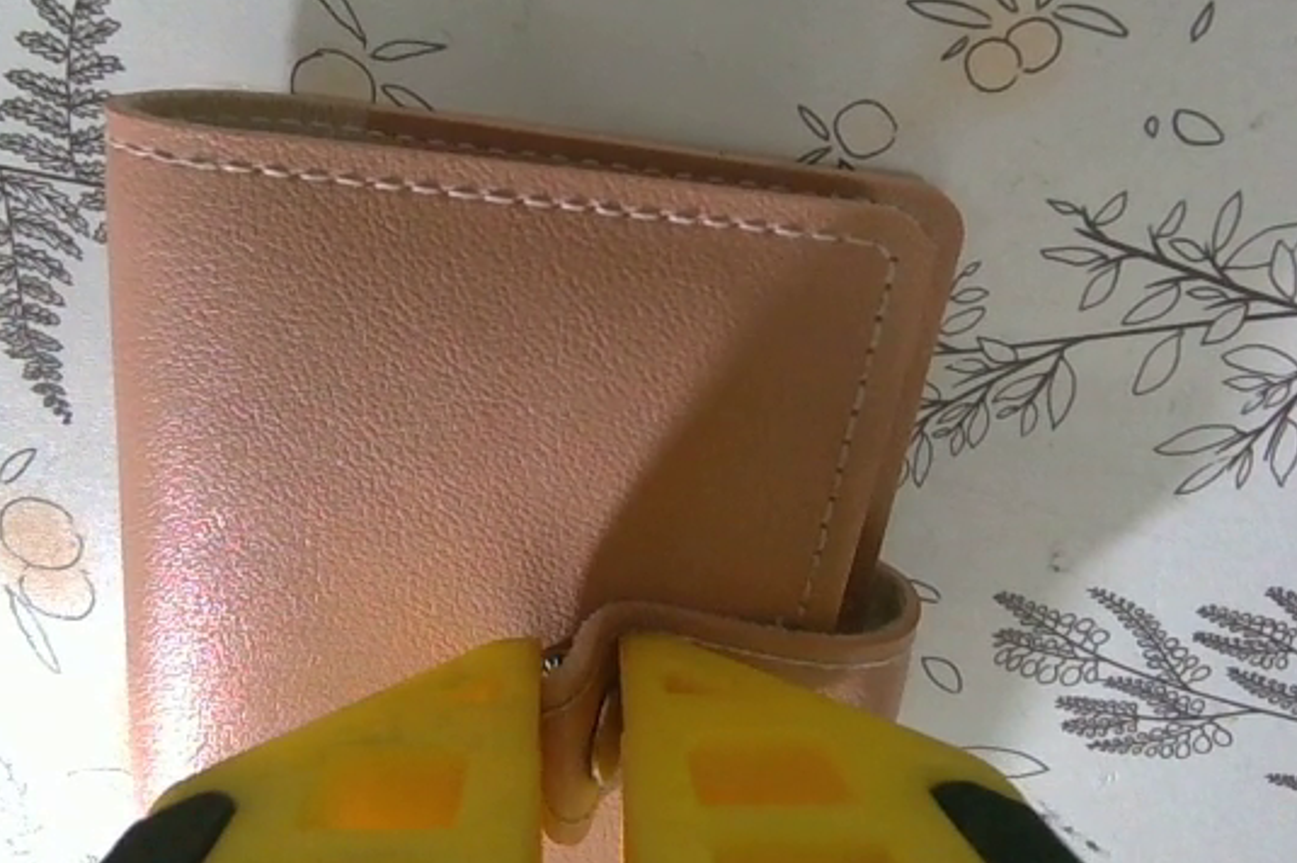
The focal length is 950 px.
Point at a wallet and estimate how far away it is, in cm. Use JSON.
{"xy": [466, 384], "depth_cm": 8.3}
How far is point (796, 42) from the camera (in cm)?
8.9
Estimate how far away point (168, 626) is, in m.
0.093
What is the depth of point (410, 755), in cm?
7.0
